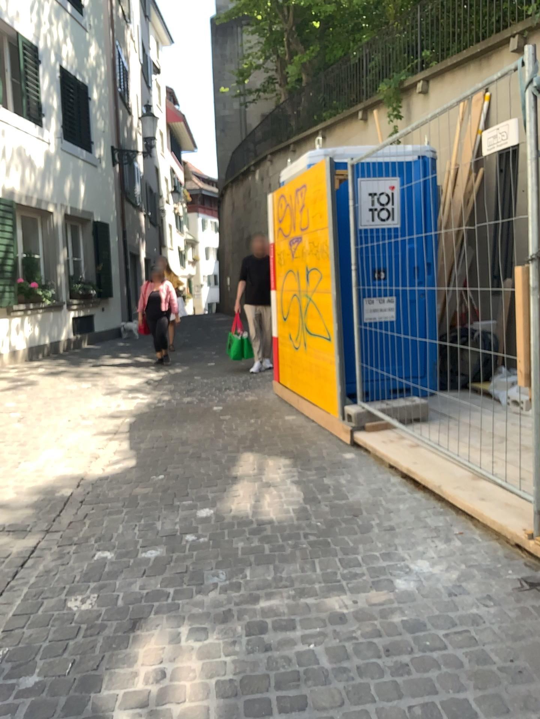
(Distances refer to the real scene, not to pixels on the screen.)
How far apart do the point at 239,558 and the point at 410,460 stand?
1.39 metres

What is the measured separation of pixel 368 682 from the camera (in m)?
1.93

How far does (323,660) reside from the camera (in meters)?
2.05

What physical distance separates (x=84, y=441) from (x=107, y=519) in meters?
1.74

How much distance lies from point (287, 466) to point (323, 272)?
5.37 ft

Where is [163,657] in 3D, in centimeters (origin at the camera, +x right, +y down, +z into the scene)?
(-38, 105, 212)

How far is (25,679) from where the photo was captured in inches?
81.1

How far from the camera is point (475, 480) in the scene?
3.21m

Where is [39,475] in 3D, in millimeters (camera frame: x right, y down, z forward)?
(-1606, 814, 4207)

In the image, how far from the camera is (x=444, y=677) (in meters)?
1.94

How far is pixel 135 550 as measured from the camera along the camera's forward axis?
2.98 meters

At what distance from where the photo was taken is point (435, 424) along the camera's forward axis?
14.3ft

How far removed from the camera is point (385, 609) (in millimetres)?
2336

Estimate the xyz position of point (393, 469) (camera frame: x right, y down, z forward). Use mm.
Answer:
(789, 720, 3908)

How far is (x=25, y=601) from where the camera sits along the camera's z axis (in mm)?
2564

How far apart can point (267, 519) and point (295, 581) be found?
0.70m

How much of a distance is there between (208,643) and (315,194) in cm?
350
